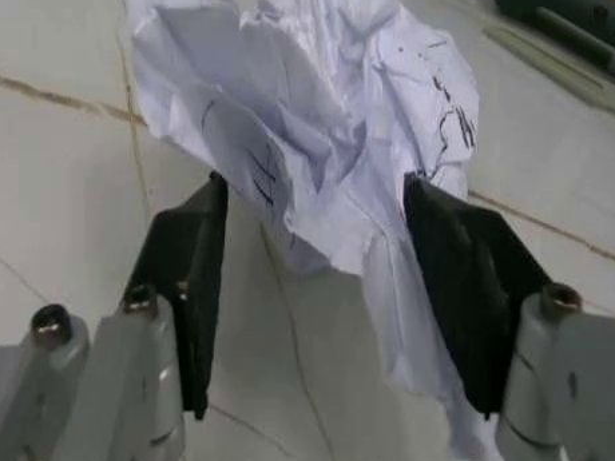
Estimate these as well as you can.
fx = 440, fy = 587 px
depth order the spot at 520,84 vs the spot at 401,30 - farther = spot at 520,84
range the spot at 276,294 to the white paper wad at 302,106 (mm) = 47
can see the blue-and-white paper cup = No
